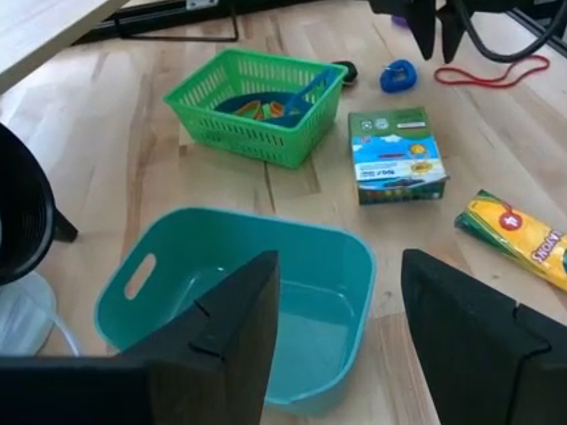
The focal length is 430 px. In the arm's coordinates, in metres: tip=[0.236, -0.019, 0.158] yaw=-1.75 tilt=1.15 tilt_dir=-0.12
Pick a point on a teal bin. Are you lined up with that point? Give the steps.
Teal bin: at (314, 326)
Spot straight below the gripper: below the picture
Error right in the picture ≈ -0.025 m
Error up in the picture ≈ 0.079 m
Picture right, in the arm's axes = (cos(yaw), sin(yaw)) = (cos(-1.75), sin(-1.75)) = (-0.178, -0.984)
Picture up, in the arm's axes = (-sin(yaw), cos(yaw)) = (0.984, -0.178)
Move = error right × picture right + error up × picture up = -0.025 × (-0.178, -0.984) + 0.079 × (0.984, -0.178) = (0.082, 0.011) m
Goal = tip + move = (0.236, -0.019) + (0.082, 0.011) = (0.318, -0.008) m
Length of the move = √(0.082² + 0.011²) = 0.083 m
Lined up (within 0.02 m)? 0.083 ≥ 0.02, so no
